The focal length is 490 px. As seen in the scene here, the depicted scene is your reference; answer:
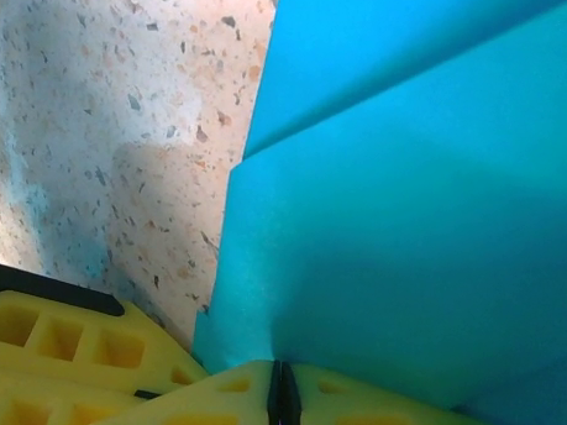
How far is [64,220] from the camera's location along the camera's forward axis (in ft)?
0.460

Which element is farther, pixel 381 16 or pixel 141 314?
pixel 141 314

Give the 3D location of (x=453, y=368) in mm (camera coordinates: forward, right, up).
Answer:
(67, 24, -22)

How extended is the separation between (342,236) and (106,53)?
0.220ft

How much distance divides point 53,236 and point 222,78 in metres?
0.095

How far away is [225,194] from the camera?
91 mm

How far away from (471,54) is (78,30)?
0.292 feet

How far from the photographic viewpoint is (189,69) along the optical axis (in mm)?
87

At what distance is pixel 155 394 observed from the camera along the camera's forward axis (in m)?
0.098

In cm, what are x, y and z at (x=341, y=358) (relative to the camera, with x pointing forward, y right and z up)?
(8.1, 1.0, -2.4)

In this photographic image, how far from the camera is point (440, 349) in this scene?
6.8cm

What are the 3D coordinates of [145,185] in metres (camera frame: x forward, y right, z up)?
(0.108, -0.031, 0.006)

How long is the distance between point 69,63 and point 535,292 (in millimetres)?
108

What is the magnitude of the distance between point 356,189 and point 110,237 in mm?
79

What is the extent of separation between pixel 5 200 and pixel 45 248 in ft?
0.093

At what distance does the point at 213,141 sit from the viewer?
0.089 metres

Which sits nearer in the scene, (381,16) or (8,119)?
(381,16)

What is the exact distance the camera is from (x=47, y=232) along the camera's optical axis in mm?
152

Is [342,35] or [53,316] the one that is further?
[53,316]

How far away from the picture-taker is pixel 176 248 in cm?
10.7

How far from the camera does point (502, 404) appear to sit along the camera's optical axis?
64 mm

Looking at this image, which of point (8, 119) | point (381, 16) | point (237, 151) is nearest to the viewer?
point (381, 16)

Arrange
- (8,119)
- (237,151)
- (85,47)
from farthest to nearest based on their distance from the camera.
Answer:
(8,119)
(85,47)
(237,151)
